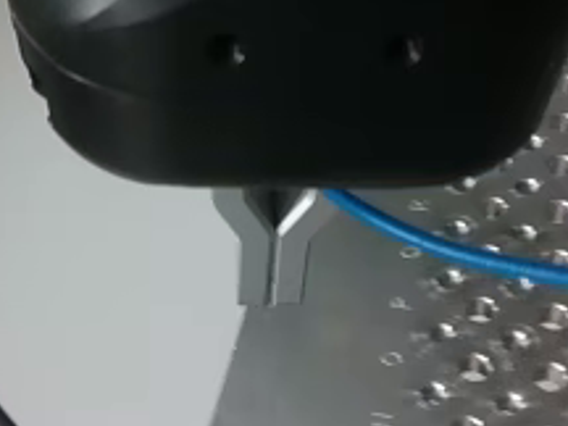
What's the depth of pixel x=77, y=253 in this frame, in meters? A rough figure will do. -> 1.18 m
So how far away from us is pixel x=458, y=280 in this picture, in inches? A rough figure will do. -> 10 in
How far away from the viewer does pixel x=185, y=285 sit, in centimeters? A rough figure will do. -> 110 cm
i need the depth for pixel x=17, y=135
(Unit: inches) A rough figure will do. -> 55 in
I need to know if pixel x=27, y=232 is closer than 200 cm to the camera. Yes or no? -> Yes
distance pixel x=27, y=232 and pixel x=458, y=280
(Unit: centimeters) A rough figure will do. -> 107 cm
